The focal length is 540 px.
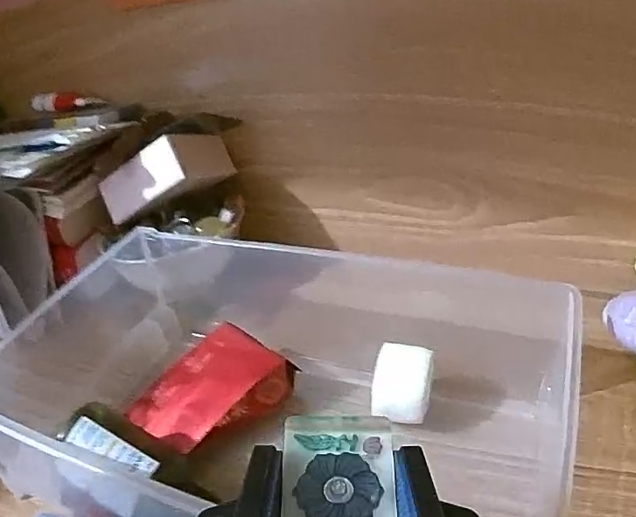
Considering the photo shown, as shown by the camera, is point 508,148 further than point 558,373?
Yes

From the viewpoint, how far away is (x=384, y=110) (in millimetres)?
352

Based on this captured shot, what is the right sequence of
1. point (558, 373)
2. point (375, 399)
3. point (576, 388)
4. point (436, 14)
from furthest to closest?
point (436, 14), point (375, 399), point (558, 373), point (576, 388)

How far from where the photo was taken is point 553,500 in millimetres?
142

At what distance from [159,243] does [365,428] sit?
0.778 ft

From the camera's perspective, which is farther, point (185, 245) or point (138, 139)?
point (138, 139)

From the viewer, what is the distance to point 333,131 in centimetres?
37.3

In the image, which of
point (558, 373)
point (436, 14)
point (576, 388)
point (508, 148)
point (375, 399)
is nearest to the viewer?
point (576, 388)

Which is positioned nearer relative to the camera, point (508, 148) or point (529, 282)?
point (529, 282)

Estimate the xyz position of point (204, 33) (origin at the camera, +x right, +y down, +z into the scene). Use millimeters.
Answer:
(-83, -167, 369)

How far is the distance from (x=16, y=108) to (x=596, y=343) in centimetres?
54.0

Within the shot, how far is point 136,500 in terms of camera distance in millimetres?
172

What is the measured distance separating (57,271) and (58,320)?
13.3cm

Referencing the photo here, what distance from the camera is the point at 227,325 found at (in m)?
0.306

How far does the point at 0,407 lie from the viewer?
0.229 metres

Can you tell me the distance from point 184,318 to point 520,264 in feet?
0.768

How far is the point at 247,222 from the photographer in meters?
0.434

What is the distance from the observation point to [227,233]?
1.220 ft

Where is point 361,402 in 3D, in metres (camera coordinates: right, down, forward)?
(0.024, 0.078, 0.285)

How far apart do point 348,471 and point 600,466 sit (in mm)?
185

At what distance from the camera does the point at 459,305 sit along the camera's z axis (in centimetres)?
26.3

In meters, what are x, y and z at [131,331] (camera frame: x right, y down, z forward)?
(-0.116, 0.043, 0.320)

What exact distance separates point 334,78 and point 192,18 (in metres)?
0.117
